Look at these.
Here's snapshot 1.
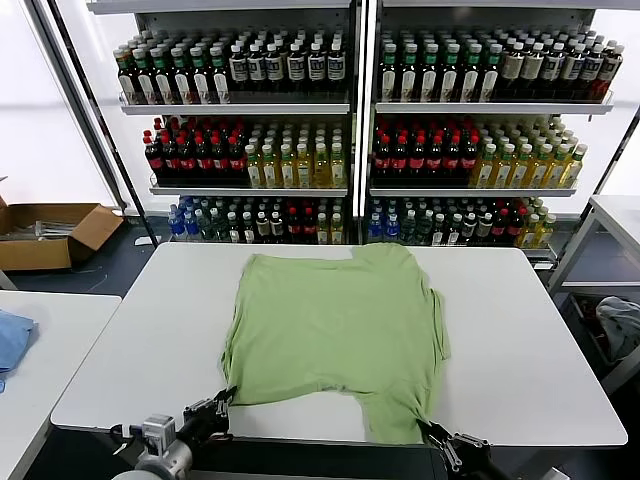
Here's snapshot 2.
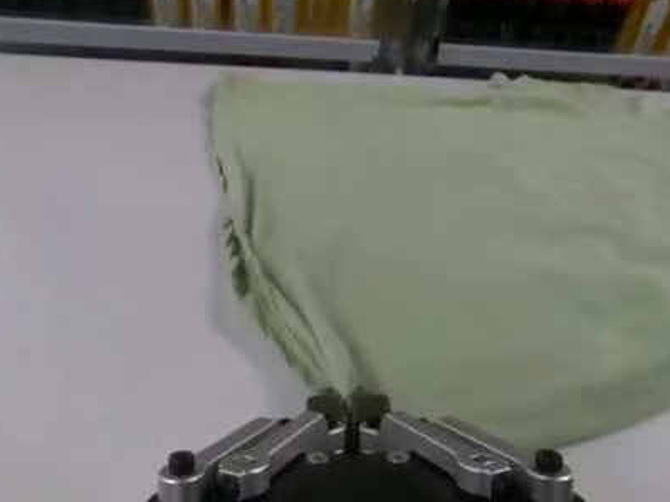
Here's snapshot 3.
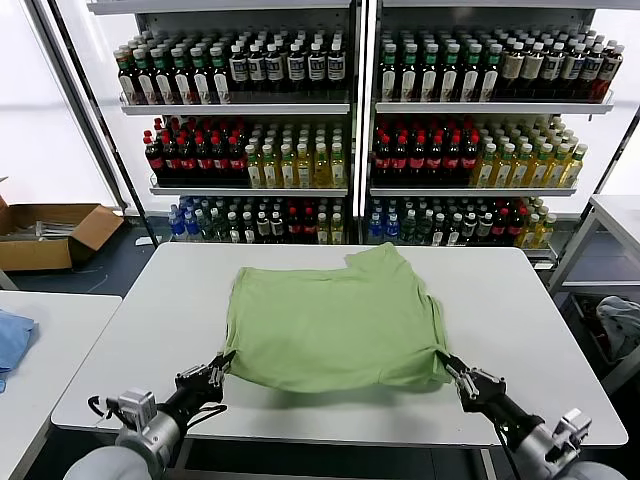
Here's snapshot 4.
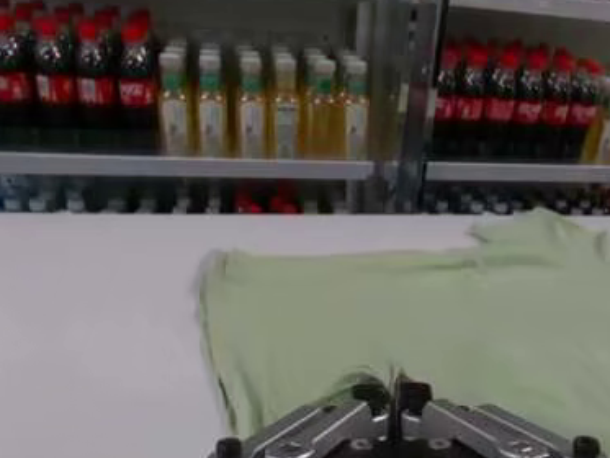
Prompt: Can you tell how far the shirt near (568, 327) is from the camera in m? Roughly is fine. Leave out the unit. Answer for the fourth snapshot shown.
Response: 0.47

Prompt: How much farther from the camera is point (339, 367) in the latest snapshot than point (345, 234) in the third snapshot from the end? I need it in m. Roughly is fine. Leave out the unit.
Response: 0.06

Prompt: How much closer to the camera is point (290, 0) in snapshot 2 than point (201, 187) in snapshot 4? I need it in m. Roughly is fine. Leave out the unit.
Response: 0.29

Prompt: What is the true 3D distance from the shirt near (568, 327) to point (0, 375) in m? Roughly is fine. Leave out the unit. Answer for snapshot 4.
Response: 0.46

